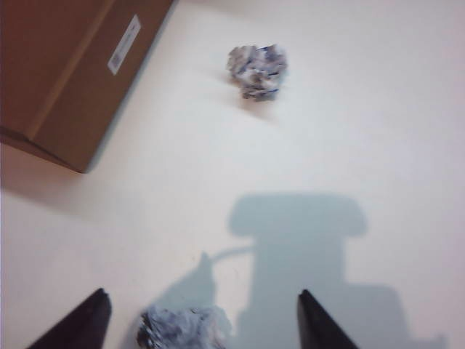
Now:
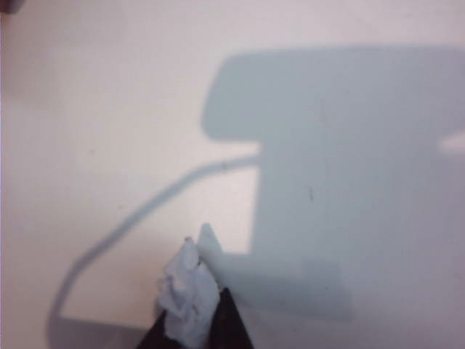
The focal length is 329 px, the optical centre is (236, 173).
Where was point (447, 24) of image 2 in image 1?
[292, 198]
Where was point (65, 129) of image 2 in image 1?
[106, 236]
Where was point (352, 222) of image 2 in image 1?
[254, 288]
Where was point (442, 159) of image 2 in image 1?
[293, 257]
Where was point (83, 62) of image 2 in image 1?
[123, 201]
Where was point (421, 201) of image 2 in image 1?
[285, 277]
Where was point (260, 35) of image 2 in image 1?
[213, 196]
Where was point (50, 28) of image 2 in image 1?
[107, 183]
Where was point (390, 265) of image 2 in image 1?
[272, 311]
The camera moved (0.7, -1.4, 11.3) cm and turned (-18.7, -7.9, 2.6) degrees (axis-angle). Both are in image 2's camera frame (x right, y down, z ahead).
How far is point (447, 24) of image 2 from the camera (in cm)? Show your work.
Match in image 1: (292, 198)
Lens distortion: small
Without the rotation = (292, 198) rotated by (18.7, 7.9, -2.6) degrees = (342, 84)
Disparity in x = 342 - 447 = -105 px
Pixels from centre = 342 - 236 = 106 px
Depth = (focal length * move right - pixels from centre * move ahead) / disparity = (329 * 0.7 - 106 * 11.3) / (-105) = (230.3 - 1197.8) / (-105) = -967.5 / (-105) = 9.2 cm
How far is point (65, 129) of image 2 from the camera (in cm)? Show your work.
Match in image 1: (106, 236)
Lens distortion: small
Without the rotation = (106, 236) rotated by (18.7, 7.9, -2.6) degrees = (158, 132)
Disparity in x = 158 - 65 = 93 px
Pixels from centre = 158 - 236 = -78 px
Depth = (focal length * move right - pixels from centre * move ahead) / disparity = (329 * 0.7 - (-78) * 11.3) / 93 = (230.3 - (-881.4)) / 93 = 1111.7 / 93 = 12.0 cm
